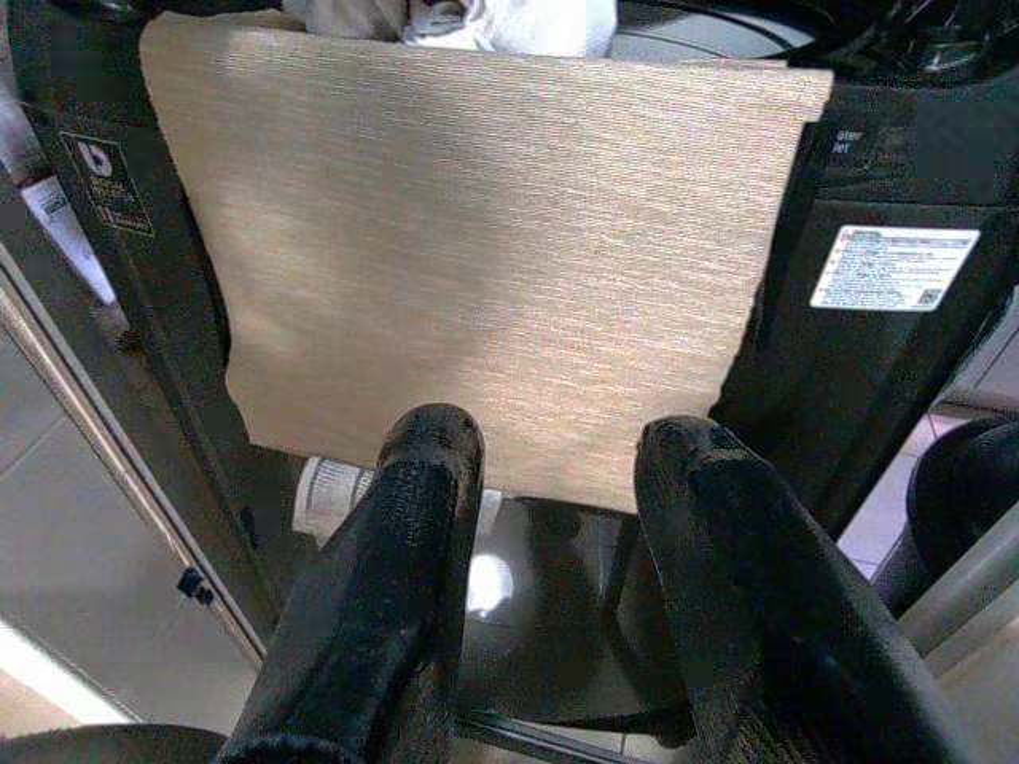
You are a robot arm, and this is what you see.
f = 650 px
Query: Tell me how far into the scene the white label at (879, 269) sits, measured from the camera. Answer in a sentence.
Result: The white label at (879, 269) sits 30 centimetres from the camera.
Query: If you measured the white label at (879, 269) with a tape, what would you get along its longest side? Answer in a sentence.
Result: Measured along its longest side, the white label at (879, 269) is about 6 centimetres.
